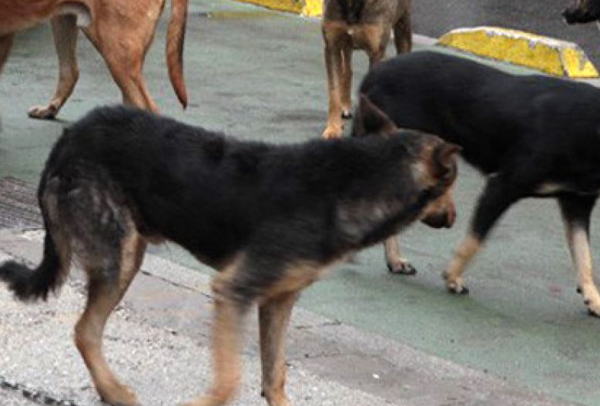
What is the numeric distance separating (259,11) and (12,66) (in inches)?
148

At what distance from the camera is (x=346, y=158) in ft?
31.3

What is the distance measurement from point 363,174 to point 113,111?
0.92m

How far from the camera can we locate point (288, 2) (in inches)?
870

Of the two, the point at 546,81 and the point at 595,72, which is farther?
the point at 595,72

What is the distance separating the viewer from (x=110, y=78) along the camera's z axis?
18296 millimetres

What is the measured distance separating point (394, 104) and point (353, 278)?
2.24 ft

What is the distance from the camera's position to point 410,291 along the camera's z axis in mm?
12777

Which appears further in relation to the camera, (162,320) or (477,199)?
(477,199)

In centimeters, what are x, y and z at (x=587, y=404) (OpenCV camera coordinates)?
(90, 63, 1078)

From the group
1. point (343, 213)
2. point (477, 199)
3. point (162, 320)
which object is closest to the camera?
point (343, 213)

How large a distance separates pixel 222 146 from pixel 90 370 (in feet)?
2.47

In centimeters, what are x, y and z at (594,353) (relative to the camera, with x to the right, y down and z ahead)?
(101, 52, 1174)

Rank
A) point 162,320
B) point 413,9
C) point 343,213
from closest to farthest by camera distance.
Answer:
point 343,213 < point 162,320 < point 413,9

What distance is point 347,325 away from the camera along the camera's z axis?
11.8m

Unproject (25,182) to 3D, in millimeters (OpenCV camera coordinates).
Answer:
(-1161, -88, 14536)

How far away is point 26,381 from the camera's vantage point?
1021cm

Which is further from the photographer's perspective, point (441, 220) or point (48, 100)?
point (48, 100)

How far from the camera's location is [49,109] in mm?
16566

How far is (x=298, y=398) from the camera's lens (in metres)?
10.2

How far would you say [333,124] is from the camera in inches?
650

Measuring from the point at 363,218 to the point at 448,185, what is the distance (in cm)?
31

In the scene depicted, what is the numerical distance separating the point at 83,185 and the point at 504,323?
9.45 ft
